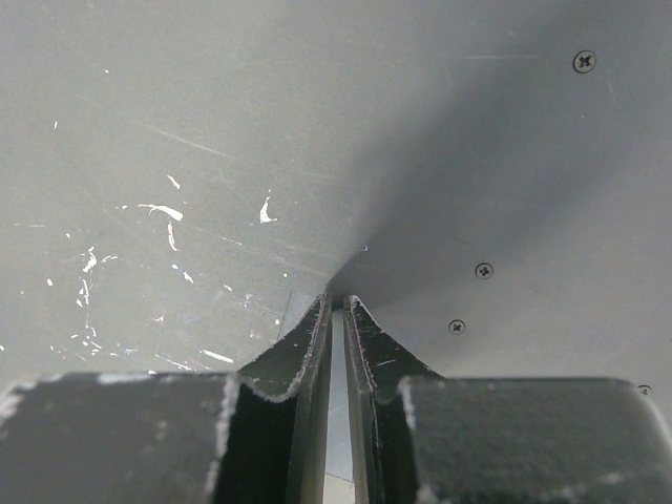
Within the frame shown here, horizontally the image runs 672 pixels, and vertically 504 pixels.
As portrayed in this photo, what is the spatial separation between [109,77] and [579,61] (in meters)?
0.157

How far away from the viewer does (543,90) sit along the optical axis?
5.09 inches

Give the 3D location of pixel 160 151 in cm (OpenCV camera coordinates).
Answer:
(-6.7, -3.8, 15.2)

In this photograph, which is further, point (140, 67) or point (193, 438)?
point (140, 67)

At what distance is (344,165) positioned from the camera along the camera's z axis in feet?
0.478

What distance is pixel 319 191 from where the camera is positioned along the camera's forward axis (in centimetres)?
15.0

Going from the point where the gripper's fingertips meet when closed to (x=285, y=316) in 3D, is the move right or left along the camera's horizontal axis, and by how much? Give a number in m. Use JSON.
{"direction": "left", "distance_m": 0.022}

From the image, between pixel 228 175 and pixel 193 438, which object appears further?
pixel 228 175

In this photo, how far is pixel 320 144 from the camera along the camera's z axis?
14.4 cm

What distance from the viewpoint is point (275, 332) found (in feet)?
0.572

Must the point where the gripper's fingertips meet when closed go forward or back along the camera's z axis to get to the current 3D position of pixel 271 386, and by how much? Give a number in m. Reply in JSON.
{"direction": "back", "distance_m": 0.078}

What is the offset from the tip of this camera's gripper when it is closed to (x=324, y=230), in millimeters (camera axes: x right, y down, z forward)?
(-5, -26, 6)

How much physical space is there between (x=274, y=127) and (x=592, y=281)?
0.420ft

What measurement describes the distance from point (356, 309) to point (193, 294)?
3.17 inches

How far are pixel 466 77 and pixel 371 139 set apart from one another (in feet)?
0.118

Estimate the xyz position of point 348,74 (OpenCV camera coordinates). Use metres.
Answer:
(0.002, -0.059, 0.135)

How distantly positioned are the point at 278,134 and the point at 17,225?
12.1cm

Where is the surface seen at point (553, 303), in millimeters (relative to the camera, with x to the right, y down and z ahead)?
(80, 19, 154)

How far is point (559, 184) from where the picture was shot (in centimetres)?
13.9

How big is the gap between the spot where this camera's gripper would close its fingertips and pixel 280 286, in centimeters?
2.9

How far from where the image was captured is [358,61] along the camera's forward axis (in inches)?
5.23

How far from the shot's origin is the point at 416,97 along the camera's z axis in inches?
5.30

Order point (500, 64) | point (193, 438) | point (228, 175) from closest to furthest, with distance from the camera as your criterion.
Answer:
point (193, 438) → point (500, 64) → point (228, 175)

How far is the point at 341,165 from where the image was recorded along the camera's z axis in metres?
0.146

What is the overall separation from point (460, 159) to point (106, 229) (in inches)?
5.55

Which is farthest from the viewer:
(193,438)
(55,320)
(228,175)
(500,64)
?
(55,320)
